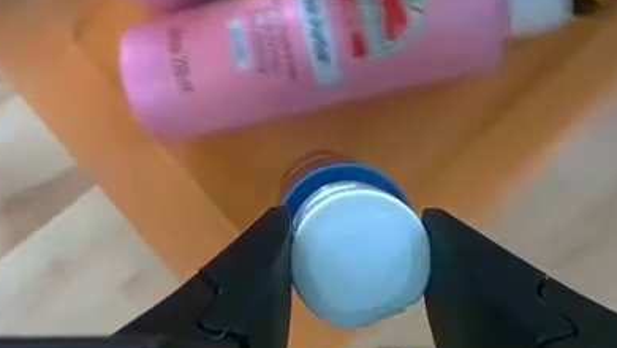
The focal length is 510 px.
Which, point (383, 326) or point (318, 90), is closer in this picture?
point (318, 90)

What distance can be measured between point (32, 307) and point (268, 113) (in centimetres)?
14.8

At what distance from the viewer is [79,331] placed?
0.772 feet

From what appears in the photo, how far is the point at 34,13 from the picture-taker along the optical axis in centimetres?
20.9

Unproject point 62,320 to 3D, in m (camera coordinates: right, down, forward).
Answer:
(-0.112, 0.067, 0.236)

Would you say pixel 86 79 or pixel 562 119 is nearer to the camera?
pixel 562 119

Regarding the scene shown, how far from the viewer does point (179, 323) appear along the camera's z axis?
2.45 inches

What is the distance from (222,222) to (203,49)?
0.080 metres

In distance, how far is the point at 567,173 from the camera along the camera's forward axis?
0.716ft

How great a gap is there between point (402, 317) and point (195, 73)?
13.4cm

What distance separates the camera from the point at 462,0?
6.71 inches

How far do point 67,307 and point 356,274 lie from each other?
0.189 m

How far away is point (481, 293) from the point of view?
7.2 centimetres

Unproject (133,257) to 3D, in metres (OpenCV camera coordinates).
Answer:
(-0.079, 0.037, 0.233)

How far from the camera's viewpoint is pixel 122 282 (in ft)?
0.765

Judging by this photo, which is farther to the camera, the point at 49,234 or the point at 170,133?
the point at 49,234

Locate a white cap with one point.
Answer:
(353, 249)

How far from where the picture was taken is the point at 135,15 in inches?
8.98
